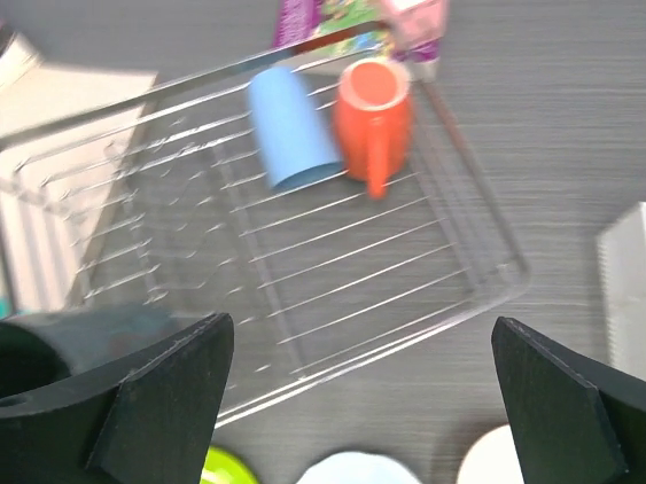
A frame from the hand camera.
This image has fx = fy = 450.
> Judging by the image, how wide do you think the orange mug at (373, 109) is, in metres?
About 0.07m.
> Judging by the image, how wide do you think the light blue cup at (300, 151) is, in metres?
About 0.07m.
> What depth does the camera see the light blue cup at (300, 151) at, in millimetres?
About 414mm.
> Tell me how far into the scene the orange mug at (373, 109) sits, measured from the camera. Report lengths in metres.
About 0.39m.
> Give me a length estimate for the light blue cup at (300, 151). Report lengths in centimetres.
About 12cm.
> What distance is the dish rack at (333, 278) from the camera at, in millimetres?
About 481mm.
